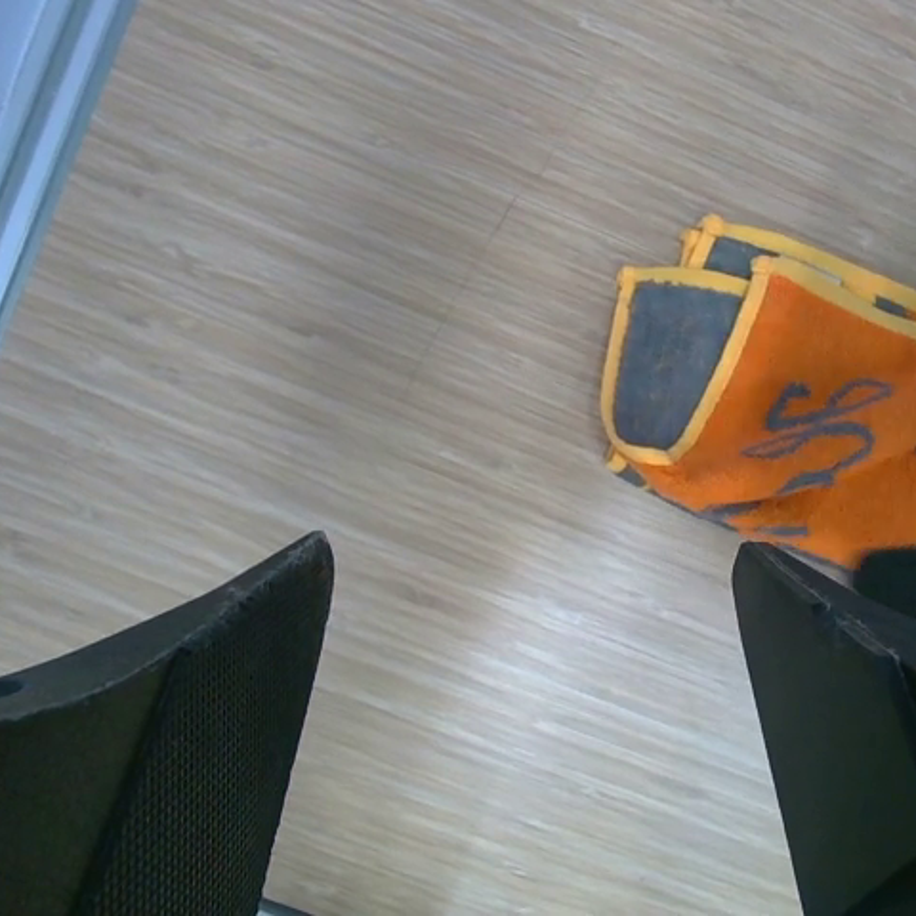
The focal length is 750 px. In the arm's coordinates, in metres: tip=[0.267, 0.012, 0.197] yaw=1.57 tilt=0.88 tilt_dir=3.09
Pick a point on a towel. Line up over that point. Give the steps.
Towel: pixel (819, 409)
Spot straight below the gripper: (521, 505)
Error right in the image ≈ 0.130 m
Error up in the image ≈ 0.042 m
Image right, in the arm's axes = (cos(yaw), sin(yaw)) = (cos(1.57), sin(1.57)) = (0.001, 1.000)
Image up, in the arm's axes = (-sin(yaw), cos(yaw)) = (-1.000, 0.001)
Move = error right × image right + error up × image up = 0.130 × (0.001, 1.000) + 0.042 × (-1.000, 0.001) = (-0.042, 0.130) m
Goal = tip + move = (0.267, 0.012) + (-0.042, 0.130) = (0.225, 0.142) m
Length of the move = √((-0.042)² + 0.130²) = 0.137 m
Lined up before moving (within 0.02 m)? 0.137 ≥ 0.02, so no
